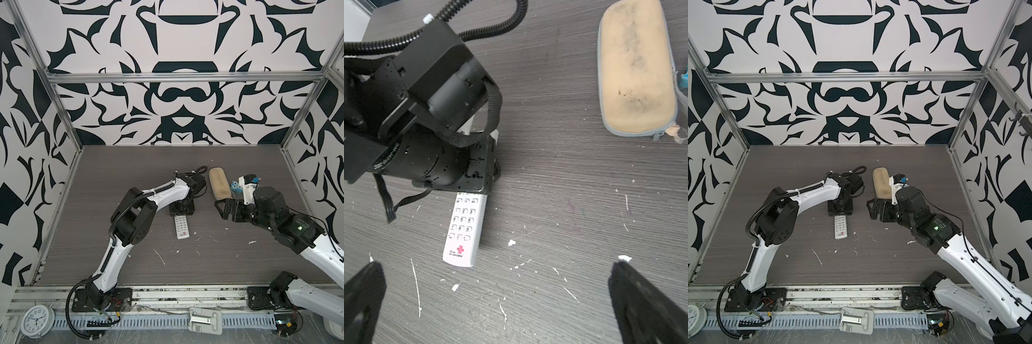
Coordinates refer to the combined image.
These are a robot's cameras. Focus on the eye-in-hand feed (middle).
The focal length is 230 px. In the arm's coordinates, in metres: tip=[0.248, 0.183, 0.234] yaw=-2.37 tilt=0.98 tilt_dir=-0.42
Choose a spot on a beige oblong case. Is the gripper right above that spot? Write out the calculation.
Beige oblong case: pixel (636, 66)
Where the gripper would land: (588, 256)
Gap right in the image ~ 0.091 m
Gap up in the image ~ 0.190 m
Image right, in the arm's axes = (cos(yaw), sin(yaw)) = (cos(-2.37), sin(-2.37)) = (-0.717, -0.697)
Image up, in the arm's axes = (-sin(yaw), cos(yaw)) = (0.697, -0.717)
Move = gap right * image right + gap up * image up = 0.091 * (-0.717, -0.697) + 0.190 * (0.697, -0.717) = (0.067, -0.200) m
New position = tip + move = (0.248, 0.183) + (0.067, -0.200) = (0.315, -0.017) m
Length of the move = sqrt(0.067**2 + (-0.200)**2) = 0.211 m
Lined up (within 0.02 m)? 0.211 >= 0.02, so no
